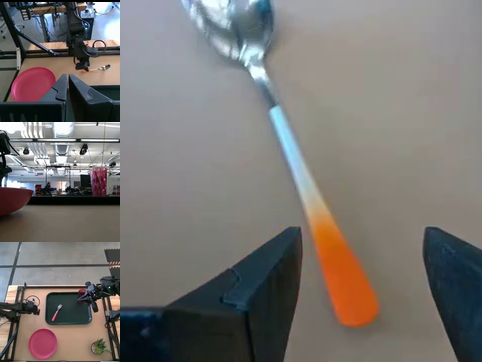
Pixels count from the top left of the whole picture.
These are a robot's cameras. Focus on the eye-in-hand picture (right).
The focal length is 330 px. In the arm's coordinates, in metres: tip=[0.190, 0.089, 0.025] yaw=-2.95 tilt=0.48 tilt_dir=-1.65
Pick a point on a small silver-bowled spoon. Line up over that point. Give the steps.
Small silver-bowled spoon: at (295, 176)
Spot straight below the gripper: (348, 236)
Error right in the image ~ -0.023 m
Error up in the image ~ 0.026 m
Image right, in the arm's axes = (cos(yaw), sin(yaw)) = (cos(-2.95), sin(-2.95)) = (-0.982, -0.190)
Image up, in the arm's axes = (-sin(yaw), cos(yaw)) = (0.190, -0.982)
Move = error right * image right + error up * image up = -0.023 * (-0.982, -0.190) + 0.026 * (0.190, -0.982) = (0.028, -0.021) m
New position = tip + move = (0.190, 0.089) + (0.028, -0.021) = (0.218, 0.068) m
Length of the move = sqrt(0.028**2 + (-0.021)**2) = 0.035 m
Lined up before the move (within 0.02 m)? 0.035 >= 0.02, so no
